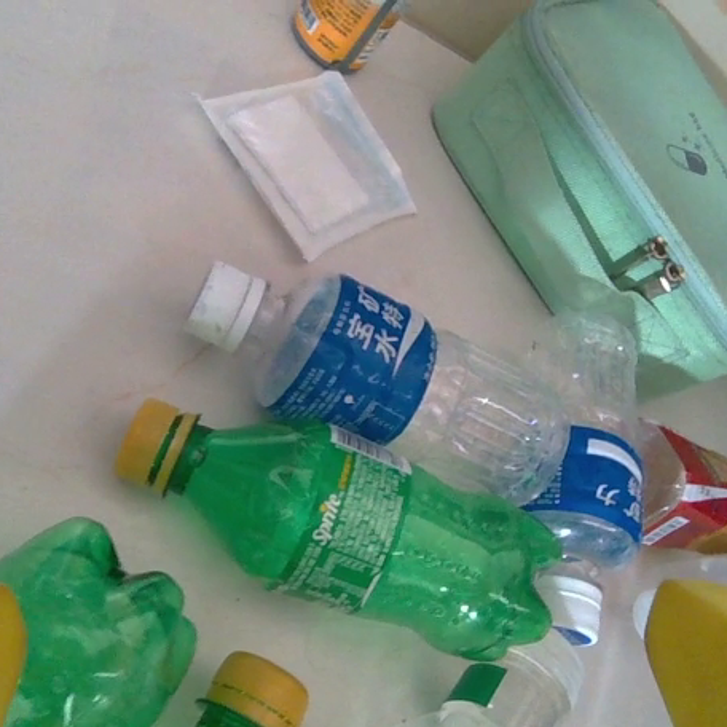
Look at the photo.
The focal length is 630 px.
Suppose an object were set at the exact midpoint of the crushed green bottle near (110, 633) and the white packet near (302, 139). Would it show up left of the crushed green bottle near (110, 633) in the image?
No
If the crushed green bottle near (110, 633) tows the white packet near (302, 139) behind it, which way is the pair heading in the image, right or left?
Left
